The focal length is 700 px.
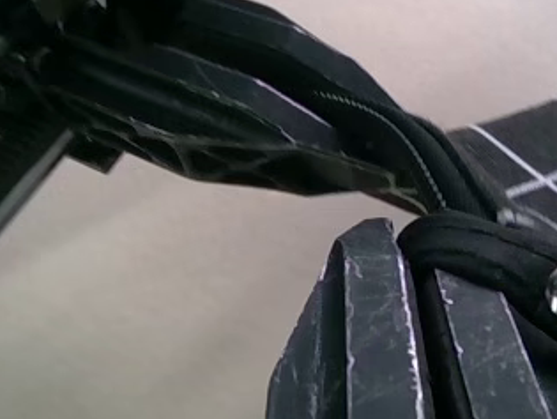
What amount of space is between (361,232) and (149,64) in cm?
5.9

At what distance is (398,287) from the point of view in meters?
0.07

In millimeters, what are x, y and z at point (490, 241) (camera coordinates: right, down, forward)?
(24, 4, 78)

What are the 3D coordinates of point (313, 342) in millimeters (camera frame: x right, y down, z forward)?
(4, 13, 70)

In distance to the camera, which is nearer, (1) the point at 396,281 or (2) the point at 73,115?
(1) the point at 396,281

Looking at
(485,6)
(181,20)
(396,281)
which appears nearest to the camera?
(396,281)

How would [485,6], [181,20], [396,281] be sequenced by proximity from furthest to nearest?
1. [485,6]
2. [181,20]
3. [396,281]

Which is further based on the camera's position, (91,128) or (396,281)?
(91,128)

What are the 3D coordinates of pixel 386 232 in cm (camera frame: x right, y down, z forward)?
(1.3, 0.3, 8.5)

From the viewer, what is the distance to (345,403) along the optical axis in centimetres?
6.2

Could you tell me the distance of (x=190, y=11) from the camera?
0.13 metres

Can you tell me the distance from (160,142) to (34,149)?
27mm

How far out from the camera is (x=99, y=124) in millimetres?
133

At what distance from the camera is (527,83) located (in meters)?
0.21

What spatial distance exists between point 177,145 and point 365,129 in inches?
1.32

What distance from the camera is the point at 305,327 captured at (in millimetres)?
74

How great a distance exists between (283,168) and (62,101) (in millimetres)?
44

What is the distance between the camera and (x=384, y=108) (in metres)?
0.11

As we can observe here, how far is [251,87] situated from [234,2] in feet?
0.07

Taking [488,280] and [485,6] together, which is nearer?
[488,280]

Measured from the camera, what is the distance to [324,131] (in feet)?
0.38

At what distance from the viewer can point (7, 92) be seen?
0.457 feet

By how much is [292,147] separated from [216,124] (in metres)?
0.01
